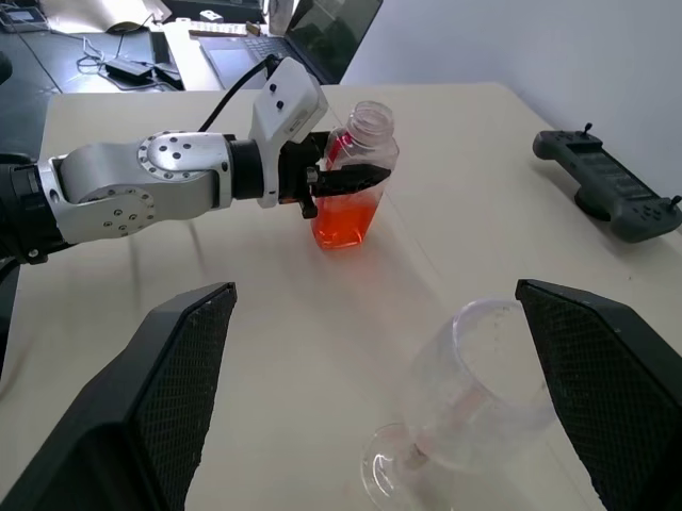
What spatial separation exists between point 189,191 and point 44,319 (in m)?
0.17

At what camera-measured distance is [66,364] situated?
1.046ft

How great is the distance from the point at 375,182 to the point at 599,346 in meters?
0.30

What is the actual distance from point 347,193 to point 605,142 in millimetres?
522

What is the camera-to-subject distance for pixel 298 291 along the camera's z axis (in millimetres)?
402

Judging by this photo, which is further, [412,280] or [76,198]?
[412,280]

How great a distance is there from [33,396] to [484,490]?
0.33 metres

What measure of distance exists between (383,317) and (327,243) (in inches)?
3.75

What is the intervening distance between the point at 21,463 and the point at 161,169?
214 millimetres

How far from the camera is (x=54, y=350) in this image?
12.77 inches

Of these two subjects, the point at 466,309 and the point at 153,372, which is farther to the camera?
the point at 466,309

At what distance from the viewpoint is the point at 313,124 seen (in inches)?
11.75

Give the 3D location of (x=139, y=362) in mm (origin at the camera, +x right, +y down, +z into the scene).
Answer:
(-31, 16, 65)

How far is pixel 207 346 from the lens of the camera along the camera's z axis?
83 mm

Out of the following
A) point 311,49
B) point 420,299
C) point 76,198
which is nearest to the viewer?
point 76,198

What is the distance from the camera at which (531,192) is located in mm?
585

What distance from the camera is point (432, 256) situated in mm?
465

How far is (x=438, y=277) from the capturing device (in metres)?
0.44

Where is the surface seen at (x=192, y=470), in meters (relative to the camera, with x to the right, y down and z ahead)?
(-0.025, 0.038, 0.074)

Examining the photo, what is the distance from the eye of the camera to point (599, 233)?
543 mm

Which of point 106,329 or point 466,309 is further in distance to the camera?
point 106,329

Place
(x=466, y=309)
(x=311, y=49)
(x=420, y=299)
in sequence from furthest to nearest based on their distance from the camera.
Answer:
(x=311, y=49)
(x=420, y=299)
(x=466, y=309)

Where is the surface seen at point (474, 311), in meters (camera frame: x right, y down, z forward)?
(0.062, 0.025, 0.189)
